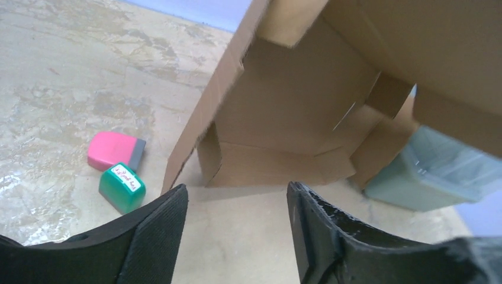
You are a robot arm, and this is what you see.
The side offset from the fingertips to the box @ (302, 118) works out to 7.7 centimetres to the right.
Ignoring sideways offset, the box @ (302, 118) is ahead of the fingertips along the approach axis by 19.4 centimetres.
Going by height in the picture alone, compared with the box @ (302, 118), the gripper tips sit lower.
